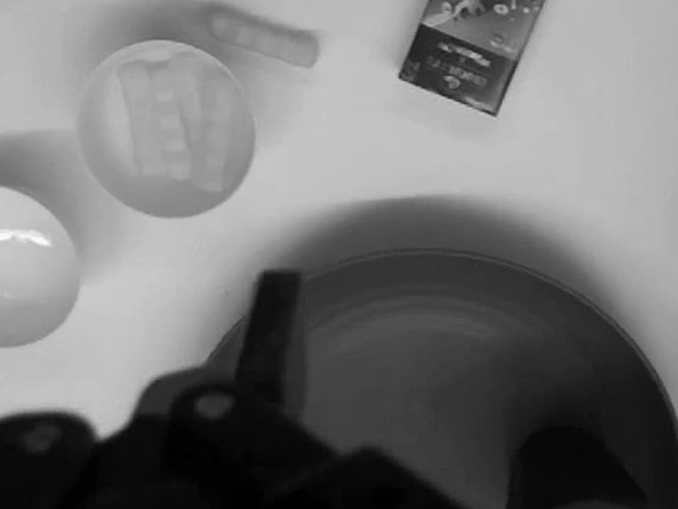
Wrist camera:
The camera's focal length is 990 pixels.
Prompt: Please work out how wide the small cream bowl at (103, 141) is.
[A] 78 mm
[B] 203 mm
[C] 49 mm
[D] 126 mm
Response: [A] 78 mm

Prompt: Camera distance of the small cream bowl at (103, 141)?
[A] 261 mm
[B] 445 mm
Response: [B] 445 mm

